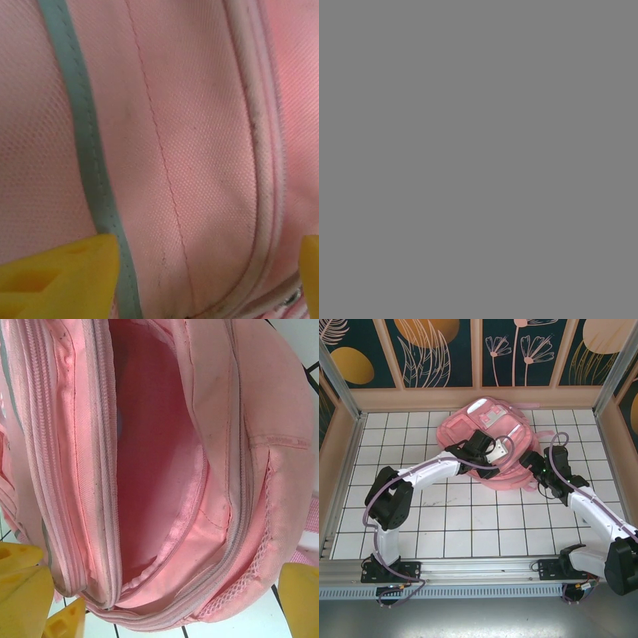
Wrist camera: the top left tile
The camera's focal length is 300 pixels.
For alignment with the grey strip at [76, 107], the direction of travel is left.
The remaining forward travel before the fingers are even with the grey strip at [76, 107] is 0.5in.
